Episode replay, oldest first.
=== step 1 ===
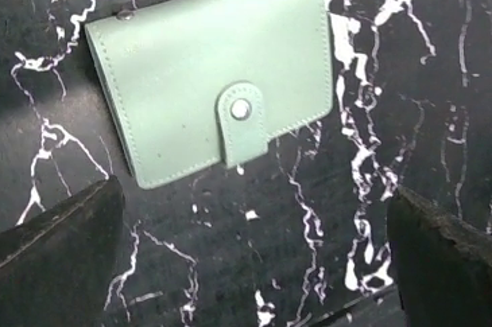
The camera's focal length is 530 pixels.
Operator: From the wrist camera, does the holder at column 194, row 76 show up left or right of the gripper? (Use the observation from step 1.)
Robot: Left
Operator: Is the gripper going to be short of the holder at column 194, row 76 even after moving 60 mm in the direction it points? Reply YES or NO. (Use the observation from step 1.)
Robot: YES
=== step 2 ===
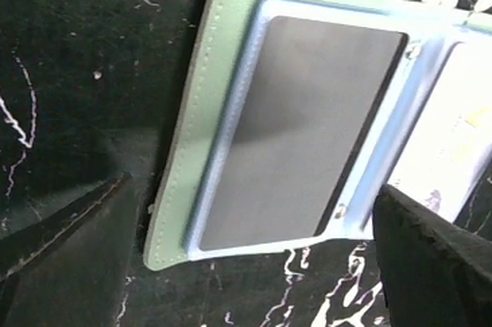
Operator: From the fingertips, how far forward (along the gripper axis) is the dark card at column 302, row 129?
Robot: 27 mm
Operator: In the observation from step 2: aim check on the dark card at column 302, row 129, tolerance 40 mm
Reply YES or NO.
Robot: YES
